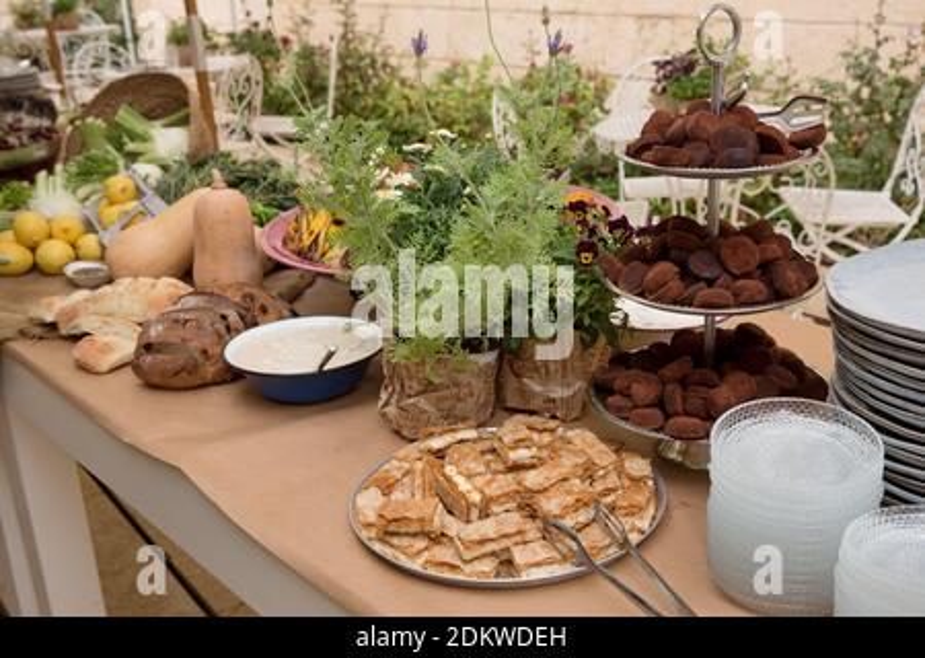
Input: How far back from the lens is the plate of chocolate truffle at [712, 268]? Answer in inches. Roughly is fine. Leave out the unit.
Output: 73
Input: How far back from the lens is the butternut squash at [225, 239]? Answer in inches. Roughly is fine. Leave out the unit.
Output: 98
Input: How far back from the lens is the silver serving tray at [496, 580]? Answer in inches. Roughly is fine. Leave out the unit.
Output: 68
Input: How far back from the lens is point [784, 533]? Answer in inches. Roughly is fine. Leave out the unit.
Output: 65
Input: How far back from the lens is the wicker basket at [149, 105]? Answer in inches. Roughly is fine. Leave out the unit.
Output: 132
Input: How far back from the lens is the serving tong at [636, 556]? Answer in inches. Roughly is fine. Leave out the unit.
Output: 68
